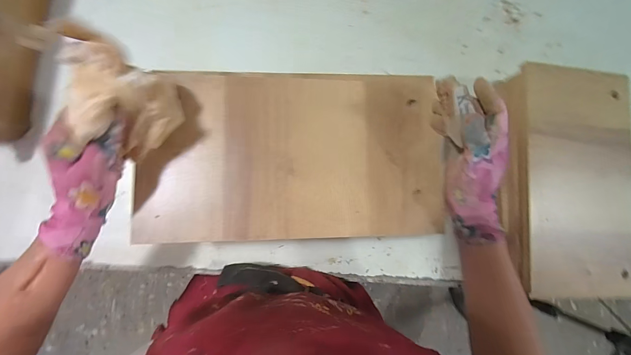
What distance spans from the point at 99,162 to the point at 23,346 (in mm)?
180

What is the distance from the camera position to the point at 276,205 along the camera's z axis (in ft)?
1.142

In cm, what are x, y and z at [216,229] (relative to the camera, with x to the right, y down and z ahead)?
(-10.9, 5.8, 33.5)

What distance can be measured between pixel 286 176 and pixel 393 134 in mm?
140

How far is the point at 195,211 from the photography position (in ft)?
1.095

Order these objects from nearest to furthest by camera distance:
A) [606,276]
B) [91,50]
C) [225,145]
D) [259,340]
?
[259,340]
[91,50]
[225,145]
[606,276]

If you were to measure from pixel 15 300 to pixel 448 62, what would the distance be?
687 mm

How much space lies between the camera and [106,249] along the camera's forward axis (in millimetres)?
451

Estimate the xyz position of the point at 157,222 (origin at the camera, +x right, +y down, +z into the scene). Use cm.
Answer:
(-17.1, 4.8, 32.6)

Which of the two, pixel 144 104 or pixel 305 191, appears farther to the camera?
pixel 305 191

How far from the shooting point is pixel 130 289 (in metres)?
1.263

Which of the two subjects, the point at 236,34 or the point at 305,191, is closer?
the point at 305,191

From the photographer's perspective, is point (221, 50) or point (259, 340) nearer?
point (259, 340)

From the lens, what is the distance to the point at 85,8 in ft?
1.559

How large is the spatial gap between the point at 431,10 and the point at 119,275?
57.32 inches

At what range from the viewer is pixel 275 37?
1.751 ft

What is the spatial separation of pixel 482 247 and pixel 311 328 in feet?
0.746

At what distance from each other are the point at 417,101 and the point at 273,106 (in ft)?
0.599

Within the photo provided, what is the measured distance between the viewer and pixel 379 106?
0.369m

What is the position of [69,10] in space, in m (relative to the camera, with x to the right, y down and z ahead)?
(-0.386, -0.263, 0.474)

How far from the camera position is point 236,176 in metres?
0.346

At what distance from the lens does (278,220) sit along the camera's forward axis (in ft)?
1.137

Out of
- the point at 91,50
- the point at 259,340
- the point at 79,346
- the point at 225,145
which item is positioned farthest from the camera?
the point at 79,346
